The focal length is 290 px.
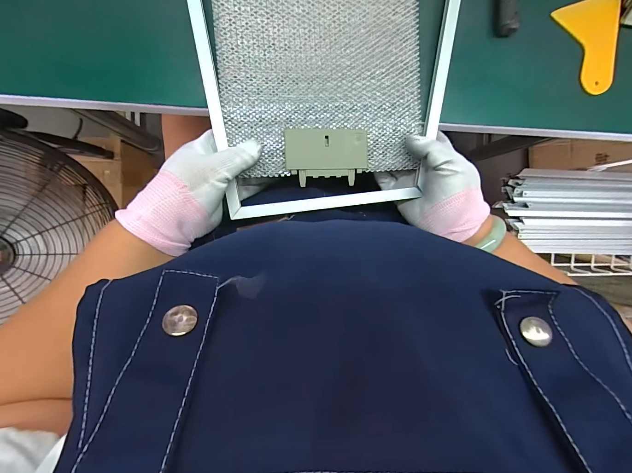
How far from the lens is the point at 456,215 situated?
270 millimetres

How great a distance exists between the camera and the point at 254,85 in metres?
0.28

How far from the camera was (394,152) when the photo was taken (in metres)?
0.31

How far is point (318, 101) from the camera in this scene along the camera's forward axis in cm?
29.6

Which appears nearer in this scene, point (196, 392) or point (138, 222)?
point (196, 392)

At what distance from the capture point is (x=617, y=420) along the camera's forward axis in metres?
0.12

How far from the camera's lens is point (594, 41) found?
0.32m

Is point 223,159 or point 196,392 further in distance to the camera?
point 223,159

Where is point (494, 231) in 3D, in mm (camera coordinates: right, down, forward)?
(171, -5, 274)

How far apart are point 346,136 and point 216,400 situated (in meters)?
0.26

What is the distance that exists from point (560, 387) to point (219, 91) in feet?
1.06

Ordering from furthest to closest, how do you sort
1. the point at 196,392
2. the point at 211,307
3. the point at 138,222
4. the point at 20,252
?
the point at 20,252
the point at 138,222
the point at 211,307
the point at 196,392

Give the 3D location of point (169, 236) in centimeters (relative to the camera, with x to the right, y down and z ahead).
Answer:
(-12.3, 0.0, 24.0)

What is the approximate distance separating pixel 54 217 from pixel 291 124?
581mm

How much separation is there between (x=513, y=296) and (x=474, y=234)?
0.14 metres

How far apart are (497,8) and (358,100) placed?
0.18 m

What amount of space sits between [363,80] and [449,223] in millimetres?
171

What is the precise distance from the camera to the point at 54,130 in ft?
2.32

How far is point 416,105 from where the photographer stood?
300 mm

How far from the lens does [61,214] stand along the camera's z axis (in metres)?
0.59

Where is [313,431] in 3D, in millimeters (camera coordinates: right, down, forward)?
(-1, 79, 116)

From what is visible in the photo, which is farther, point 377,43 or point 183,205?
point 377,43

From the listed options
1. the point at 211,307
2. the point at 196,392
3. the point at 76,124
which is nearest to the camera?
the point at 196,392
